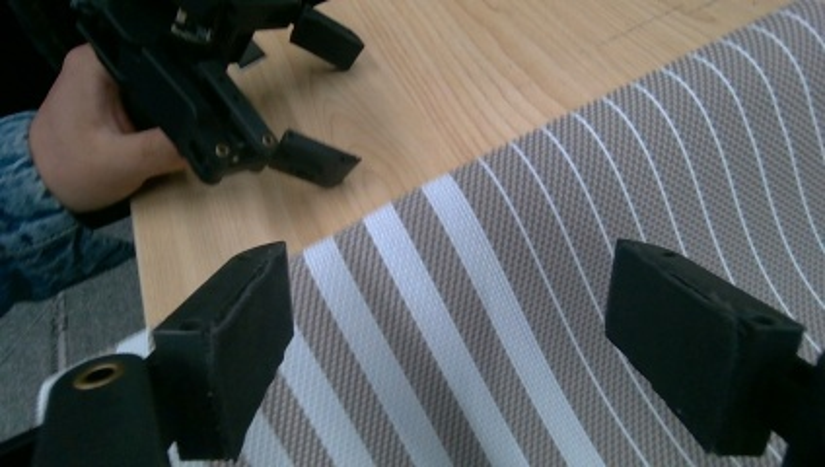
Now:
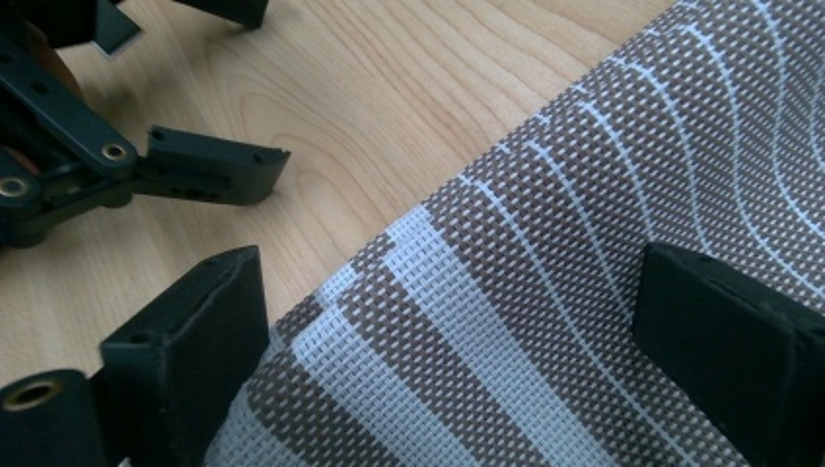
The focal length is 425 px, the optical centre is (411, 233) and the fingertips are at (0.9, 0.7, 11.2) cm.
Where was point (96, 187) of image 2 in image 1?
[256, 156]
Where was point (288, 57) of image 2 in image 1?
[368, 94]
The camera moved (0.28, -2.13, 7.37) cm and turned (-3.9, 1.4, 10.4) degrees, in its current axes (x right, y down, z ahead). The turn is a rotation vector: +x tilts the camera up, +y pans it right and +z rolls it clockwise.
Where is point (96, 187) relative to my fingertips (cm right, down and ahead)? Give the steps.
Match in image 1: (256, 156)
Lens distortion: small
With the camera's turn undone = (256, 156) rotated by (3.9, -1.4, -10.4) degrees = (228, 156)
Parallax in x = 228 − 96 = 132 px
Pixels from centre = 228 − 411 = -183 px
Depth = (focal length × move right − pixels from centre × move ahead) / parallax = (425 × 0.28 − (-183) × 7.37) / 132 = (119 − (-1348.71)) / 132 = 1467.71 / 132 = 11.1 cm
Right of the camera = (x − centre x) × depth / focal length = (96 − 411) × 11.1 / 425 = -8.2 cm
Down from the camera = (y − centre y) × depth / focal length = (187 − 233) × 11.1 / 425 = -1.2 cm
Offset = (right, down, depth) − fingertips = (-8.2, -1.2, 11.1) − (0.9, 0.7, 11.2) = (-9.1, -1.9, -0.1) cm
Is that point where the fingertips would close? no
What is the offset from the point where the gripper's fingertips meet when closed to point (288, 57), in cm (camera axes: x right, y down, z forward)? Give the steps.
Match in image 1: (368, 94)
Lens distortion: small
With the camera's turn undone = (368, 94) rotated by (3.9, -1.4, -10.4) degrees = (329, 72)
Parallax in x = 329 − 288 = 41 px
Pixels from centre = 329 − 411 = -82 px
Depth = (focal length × move right − pixels from centre × move ahead) / parallax = (425 × 0.28 − (-82) × 7.37) / 41 = (119 − (-604.34)) / 41 = 723.34 / 41 = 17.6 cm
Right of the camera = (x − centre x) × depth / focal length = (288 − 411) × 17.6 / 425 = -5.1 cm
Down from the camera = (y − centre y) × depth / focal length = (57 − 233) × 17.6 / 425 = -7.3 cm
Offset = (right, down, depth) − fingertips = (-5.1, -7.3, 17.6) − (0.9, 0.7, 11.2) = (-6.0, -8.0, 6.4) cm
Is that point where the fingertips would close? no
